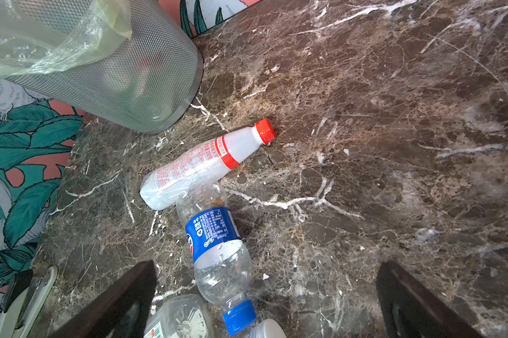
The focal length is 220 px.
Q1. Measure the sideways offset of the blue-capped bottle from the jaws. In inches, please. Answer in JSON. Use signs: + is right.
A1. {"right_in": -1.8}

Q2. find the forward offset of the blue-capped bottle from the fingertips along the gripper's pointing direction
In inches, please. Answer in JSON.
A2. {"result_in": 4.0}

